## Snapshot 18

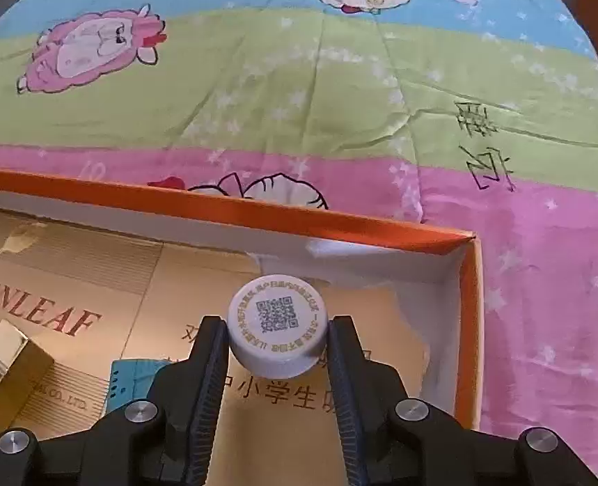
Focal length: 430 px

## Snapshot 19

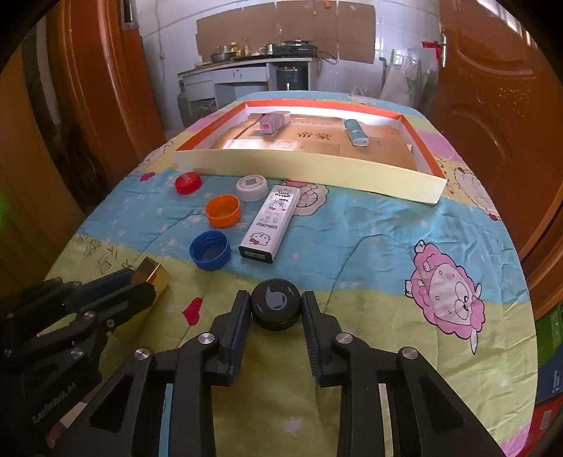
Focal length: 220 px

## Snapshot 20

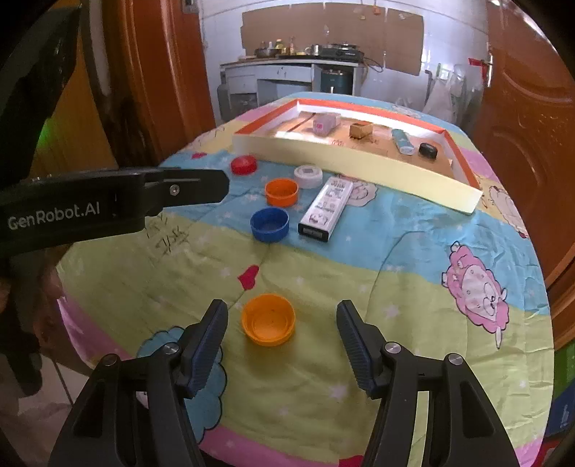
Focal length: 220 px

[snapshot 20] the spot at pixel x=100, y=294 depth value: 13.8 cm
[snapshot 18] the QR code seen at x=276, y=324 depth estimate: 11.9 cm
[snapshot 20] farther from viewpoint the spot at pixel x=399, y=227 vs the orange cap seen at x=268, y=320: the spot at pixel x=399, y=227
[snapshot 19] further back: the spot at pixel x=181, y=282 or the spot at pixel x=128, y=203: the spot at pixel x=128, y=203
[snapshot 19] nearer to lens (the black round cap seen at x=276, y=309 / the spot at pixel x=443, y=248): the black round cap seen at x=276, y=309
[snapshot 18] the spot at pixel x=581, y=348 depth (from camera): 13.8 cm
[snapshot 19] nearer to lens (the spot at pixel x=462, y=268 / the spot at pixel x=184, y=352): the spot at pixel x=184, y=352
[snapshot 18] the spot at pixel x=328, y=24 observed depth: 24.6 cm
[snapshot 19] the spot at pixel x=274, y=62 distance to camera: 124.1 cm
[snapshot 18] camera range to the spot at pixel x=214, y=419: 9.1 cm
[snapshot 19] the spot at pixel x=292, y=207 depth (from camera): 17.7 cm
